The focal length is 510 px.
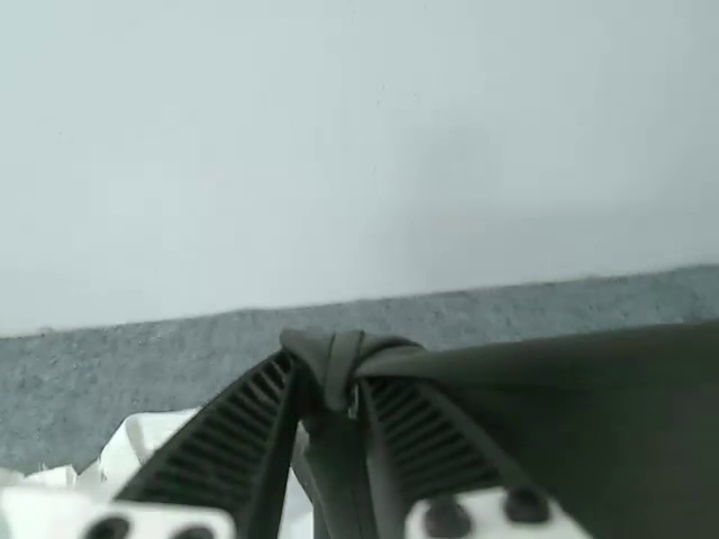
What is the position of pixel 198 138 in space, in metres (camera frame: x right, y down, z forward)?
(-0.116, -0.096, 0.371)

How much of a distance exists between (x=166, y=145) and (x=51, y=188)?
103 mm

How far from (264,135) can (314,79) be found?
56 mm

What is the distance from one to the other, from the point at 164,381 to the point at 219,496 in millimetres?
372

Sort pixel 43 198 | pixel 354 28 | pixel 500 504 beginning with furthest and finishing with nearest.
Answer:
pixel 43 198
pixel 354 28
pixel 500 504

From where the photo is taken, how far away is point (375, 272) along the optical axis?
1.499 ft

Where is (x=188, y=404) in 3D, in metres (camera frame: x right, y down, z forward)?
(-0.134, 0.107, 0.403)

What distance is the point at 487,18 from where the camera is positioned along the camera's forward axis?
0.325m

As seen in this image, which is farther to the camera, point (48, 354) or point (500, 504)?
point (48, 354)

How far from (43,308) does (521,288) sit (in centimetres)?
44.2

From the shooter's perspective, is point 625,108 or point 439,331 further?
point 439,331

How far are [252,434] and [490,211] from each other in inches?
14.12

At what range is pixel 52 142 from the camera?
1.217ft

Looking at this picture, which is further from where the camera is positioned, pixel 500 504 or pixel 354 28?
pixel 354 28

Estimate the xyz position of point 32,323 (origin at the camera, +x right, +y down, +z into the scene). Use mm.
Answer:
(-306, 51, 478)

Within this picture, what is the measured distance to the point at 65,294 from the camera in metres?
0.461

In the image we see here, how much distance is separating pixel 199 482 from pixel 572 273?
0.445m

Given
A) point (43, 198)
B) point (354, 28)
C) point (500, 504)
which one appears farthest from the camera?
point (43, 198)

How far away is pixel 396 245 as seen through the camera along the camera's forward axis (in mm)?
439

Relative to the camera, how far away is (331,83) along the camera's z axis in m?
0.348

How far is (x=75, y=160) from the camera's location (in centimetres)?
38.0

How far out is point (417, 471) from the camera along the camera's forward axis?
89mm

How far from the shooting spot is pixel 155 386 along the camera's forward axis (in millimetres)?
419
